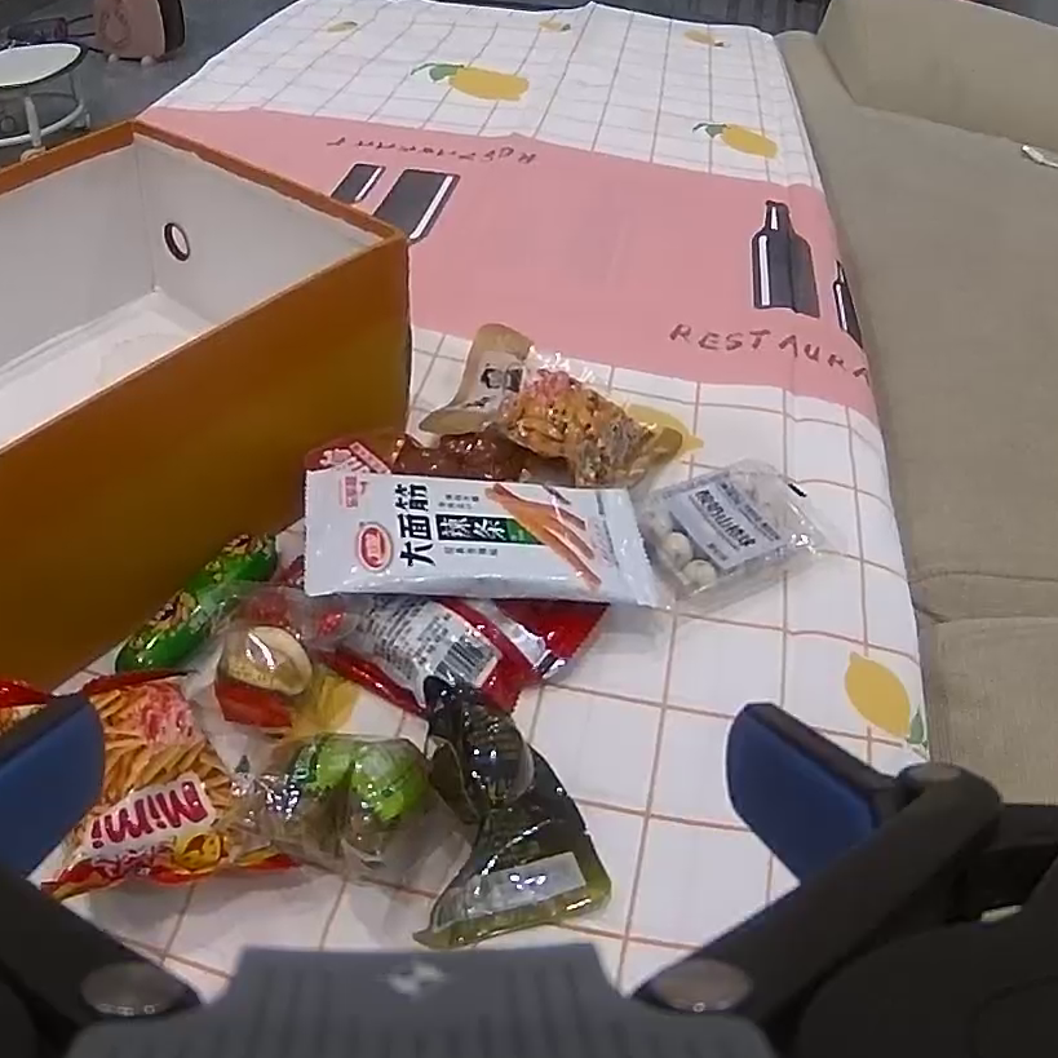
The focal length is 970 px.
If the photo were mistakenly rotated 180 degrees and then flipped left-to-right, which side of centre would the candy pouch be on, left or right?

right

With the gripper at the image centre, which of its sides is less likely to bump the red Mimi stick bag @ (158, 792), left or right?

right

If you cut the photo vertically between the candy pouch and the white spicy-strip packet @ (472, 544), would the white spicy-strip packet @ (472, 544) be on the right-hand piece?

no

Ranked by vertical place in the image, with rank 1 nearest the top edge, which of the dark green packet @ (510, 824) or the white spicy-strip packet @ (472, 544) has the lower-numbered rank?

the white spicy-strip packet

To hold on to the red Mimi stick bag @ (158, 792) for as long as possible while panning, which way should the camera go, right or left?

left

